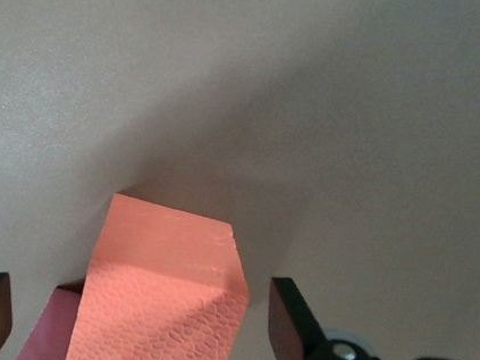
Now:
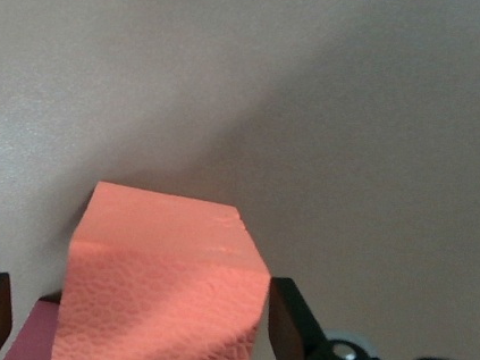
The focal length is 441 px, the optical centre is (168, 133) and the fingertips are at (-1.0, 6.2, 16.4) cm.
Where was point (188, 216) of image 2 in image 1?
[189, 233]
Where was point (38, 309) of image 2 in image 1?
[56, 295]
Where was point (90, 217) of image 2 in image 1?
[105, 232]
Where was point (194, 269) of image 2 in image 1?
[189, 286]
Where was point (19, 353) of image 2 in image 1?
[42, 333]
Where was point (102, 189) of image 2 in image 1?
[117, 202]
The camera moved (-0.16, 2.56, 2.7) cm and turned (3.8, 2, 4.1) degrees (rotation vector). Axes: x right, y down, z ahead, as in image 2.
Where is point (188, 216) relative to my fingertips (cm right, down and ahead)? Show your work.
In image 1: (189, 233)
Lens distortion: small
With the camera's turn undone = (189, 233) rotated by (-3.8, -2, -4.1) degrees = (182, 263)
Shift in y = 263 - 216 = 47 px
Pixels from centre = 263 - 133 = 130 px
Depth = (focal length · move down - pixels from centre · move ahead) / shift = (441 · 2.56 - 130 · 2.7) / 47 = (1128.96 - 351) / 47 = 777.96 / 47 = 16.6 cm
Right of the camera = (x - centre x) · depth / focal length = (188 - 168) · 16.6 / 441 = 0.8 cm
Down from the camera = (y - centre y) · depth / focal length = (216 - 133) · 16.6 / 441 = 3.1 cm
From the fingertips = (right, down, depth) - fingertips = (0.8, 3.1, 16.6) - (-1.0, 6.2, 16.4) = (1.8, -3.1, 0.2) cm
Is that point where the fingertips would close? no
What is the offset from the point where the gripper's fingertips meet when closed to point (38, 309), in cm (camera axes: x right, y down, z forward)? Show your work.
In image 1: (56, 295)
Lens distortion: small
With the camera's turn undone = (56, 295) rotated by (-3.8, -2, -4.1) degrees = (50, 339)
Shift in y = 339 - 309 = 30 px
Pixels from centre = 339 - 133 = 206 px
Depth = (focal length · move down - pixels from centre · move ahead) / shift = (441 · 2.56 - 206 · 2.7) / 30 = (1128.96 - 556.2) / 30 = 572.76 / 30 = 19.1 cm
Right of the camera = (x - centre x) · depth / focal length = (38 - 168) · 19.1 / 441 = -5.6 cm
Down from the camera = (y - centre y) · depth / focal length = (309 - 133) · 19.1 / 441 = 7.6 cm
From the fingertips = (right, down, depth) - fingertips = (-5.6, 7.6, 19.1) - (-1.0, 6.2, 16.4) = (-4.6, 1.4, 2.7) cm
Is that point where the fingertips would close? no
